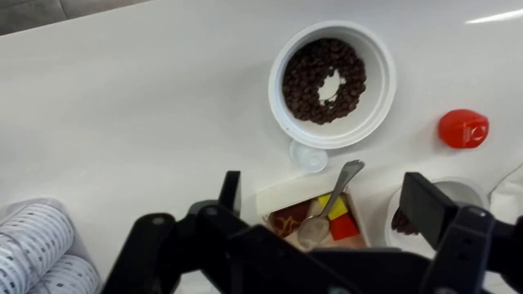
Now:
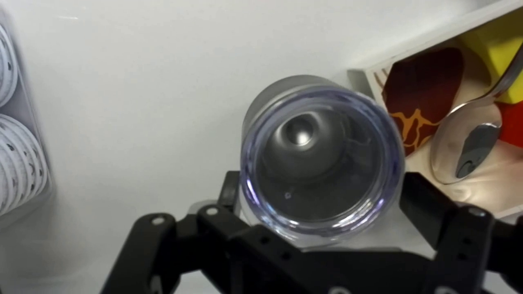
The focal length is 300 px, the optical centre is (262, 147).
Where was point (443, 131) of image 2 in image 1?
[303, 225]
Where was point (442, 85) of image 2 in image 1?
[300, 206]
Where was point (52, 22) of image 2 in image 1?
[89, 205]
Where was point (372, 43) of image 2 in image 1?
[263, 190]
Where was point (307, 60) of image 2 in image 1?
hidden
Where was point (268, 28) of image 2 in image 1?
[209, 191]
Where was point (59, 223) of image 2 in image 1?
out of view
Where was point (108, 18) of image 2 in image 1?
[121, 198]
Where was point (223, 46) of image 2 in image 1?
[187, 202]
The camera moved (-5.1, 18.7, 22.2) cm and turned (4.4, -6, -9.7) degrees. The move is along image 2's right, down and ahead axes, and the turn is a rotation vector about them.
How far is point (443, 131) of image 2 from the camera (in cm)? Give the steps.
Same point in image 1: (303, 225)
Lens distortion: small
With the camera's turn undone = (303, 225) rotated by (-4.4, 6, 9.7) degrees = (320, 261)
Parallax in y = 261 - 131 = 130 px
Pixels from centre = 261 - 147 = 114 px
Depth = (focal length * move down - pixels from centre * move ahead) / parallax = (300 * 18.7 - 114 * 22.2) / 130 = (5610 - 2530.8) / 130 = 3079.2 / 130 = 23.7 cm
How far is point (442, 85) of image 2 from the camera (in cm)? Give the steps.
Same point in image 1: (300, 206)
Lens distortion: small
With the camera's turn undone = (300, 206) rotated by (-4.4, 6, 9.7) degrees = (320, 240)
Parallax in y = 240 - 85 = 155 px
Pixels from centre = 240 - 147 = 93 px
Depth = (focal length * move down - pixels from centre * move ahead) / parallax = (300 * 18.7 - 93 * 22.2) / 155 = (5610 - 2064.6) / 155 = 3545.4 / 155 = 22.9 cm
